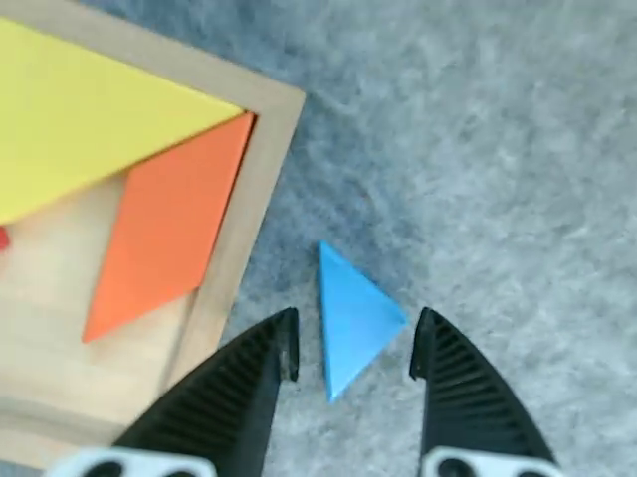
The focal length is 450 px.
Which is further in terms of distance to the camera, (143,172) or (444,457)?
(143,172)

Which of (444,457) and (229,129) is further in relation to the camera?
(229,129)

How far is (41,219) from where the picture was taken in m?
0.119

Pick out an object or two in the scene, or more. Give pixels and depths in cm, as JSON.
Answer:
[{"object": "small blue triangle", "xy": [353, 316], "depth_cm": 13.0}]

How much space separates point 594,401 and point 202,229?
0.138 m

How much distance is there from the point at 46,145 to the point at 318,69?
0.072 metres

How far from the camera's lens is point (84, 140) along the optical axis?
0.110 meters

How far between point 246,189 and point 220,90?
0.084 ft

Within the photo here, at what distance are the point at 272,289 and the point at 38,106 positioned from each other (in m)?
0.074

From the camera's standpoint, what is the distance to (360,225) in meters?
0.132

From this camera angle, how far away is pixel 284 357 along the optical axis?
4.32 inches

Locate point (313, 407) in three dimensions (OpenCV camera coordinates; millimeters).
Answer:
(-5, 52, 137)

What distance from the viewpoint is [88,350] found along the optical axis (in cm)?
12.5

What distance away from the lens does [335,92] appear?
12.7 cm

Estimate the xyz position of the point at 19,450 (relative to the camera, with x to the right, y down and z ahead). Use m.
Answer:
(-0.085, 0.058, 0.121)

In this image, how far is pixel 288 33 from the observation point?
4.86 inches

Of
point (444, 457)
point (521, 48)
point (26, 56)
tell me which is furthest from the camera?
point (521, 48)

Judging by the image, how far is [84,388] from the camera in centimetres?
12.6
